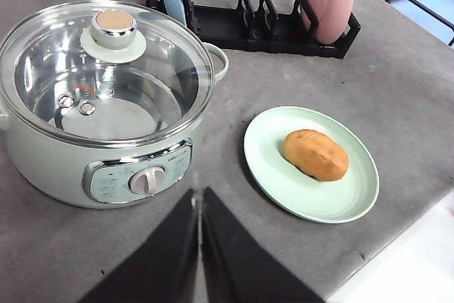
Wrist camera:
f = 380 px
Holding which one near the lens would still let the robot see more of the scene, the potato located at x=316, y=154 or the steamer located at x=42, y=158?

the potato

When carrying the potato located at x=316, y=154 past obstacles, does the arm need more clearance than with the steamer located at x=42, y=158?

no

